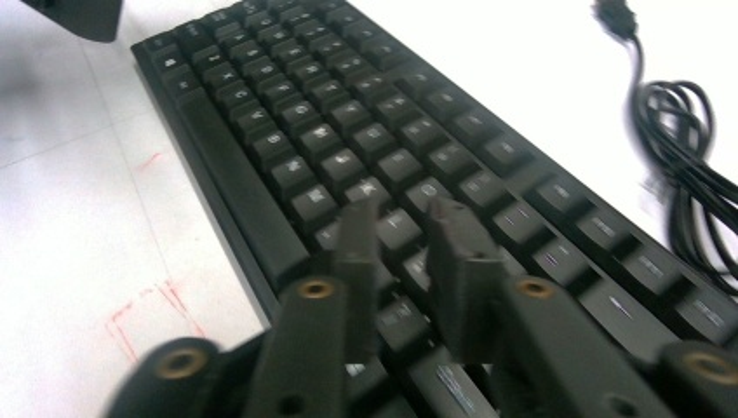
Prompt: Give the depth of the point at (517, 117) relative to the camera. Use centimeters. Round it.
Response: I'd estimate 20 cm.

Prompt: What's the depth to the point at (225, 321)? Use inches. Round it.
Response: Somewhere near 6 in.

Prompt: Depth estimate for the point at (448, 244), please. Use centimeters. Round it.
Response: The camera is 8 cm from the point at (448, 244).

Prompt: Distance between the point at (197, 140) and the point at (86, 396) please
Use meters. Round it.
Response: About 0.11 m.

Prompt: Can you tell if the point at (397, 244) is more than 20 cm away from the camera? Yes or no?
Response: no

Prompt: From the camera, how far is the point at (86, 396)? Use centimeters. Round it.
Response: Looks like 13 cm.

